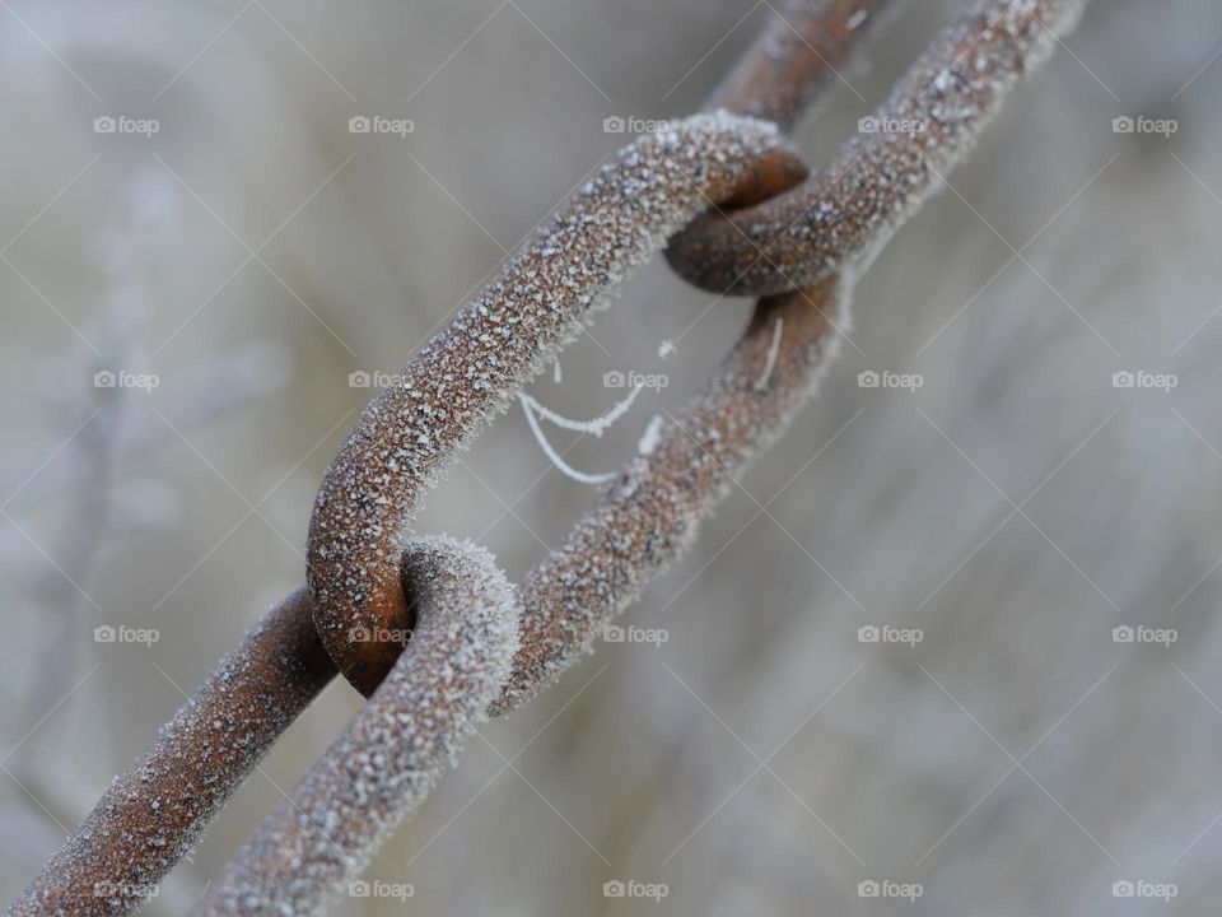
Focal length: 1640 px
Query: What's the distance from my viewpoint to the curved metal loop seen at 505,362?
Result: 104 millimeters
